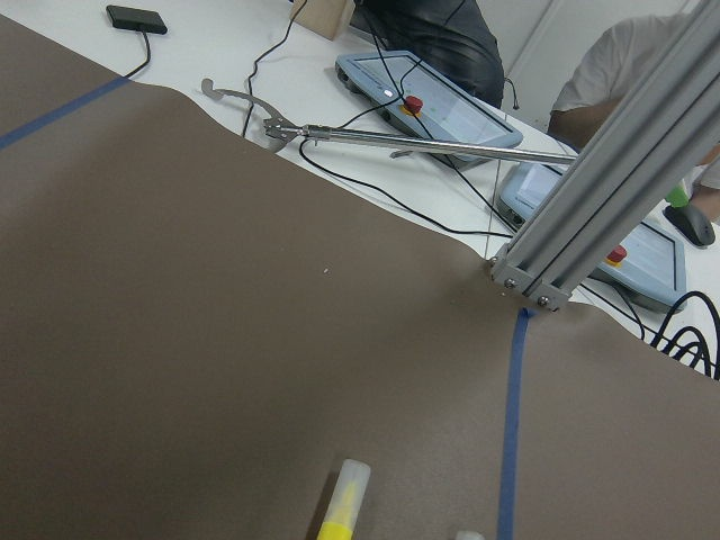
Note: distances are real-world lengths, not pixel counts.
The estimated distance from the point at x=307, y=318 to the point at x=56, y=348 is 5.8 in.
Of the point at x=532, y=161 and the point at x=421, y=227, the one in front from the camera's view is the point at x=421, y=227.
The point at x=307, y=318 lies at roughly 13.9 in from the camera.
The depth of the point at x=56, y=348 is 10.8 in.
From the lens, the point at x=700, y=21 is about 12.3 in away.
Between the point at x=338, y=61 and the point at x=431, y=59, the one lying at greater depth is the point at x=431, y=59.
